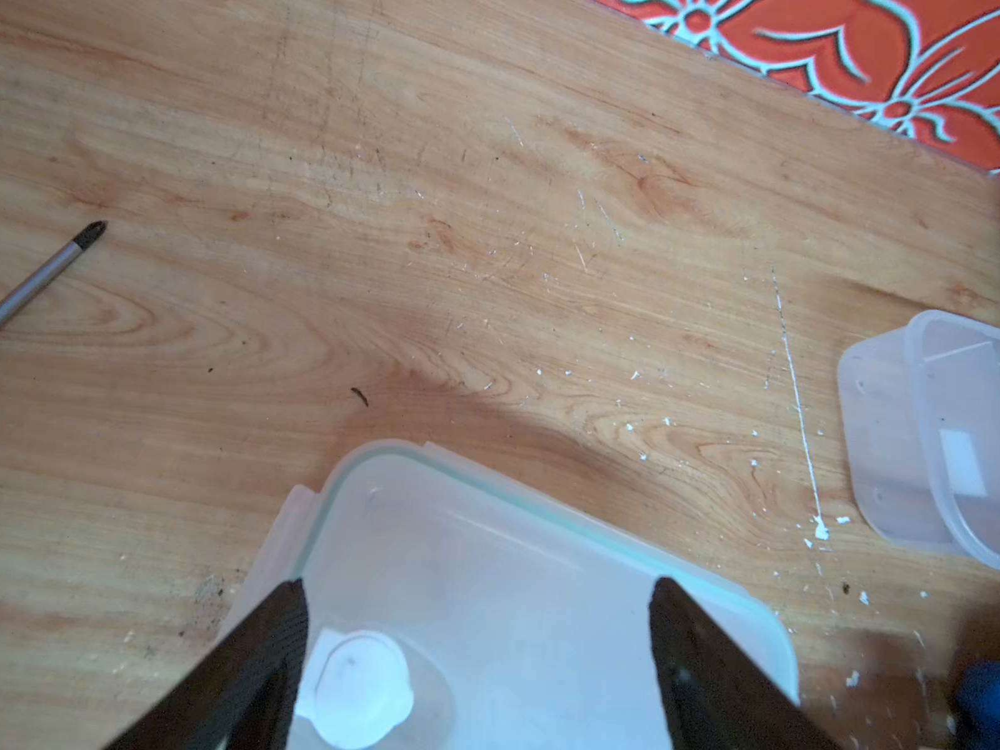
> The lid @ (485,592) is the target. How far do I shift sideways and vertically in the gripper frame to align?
Right 0.2 inches; down 4.0 inches.
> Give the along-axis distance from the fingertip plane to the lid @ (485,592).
Approximately 3.0 inches.
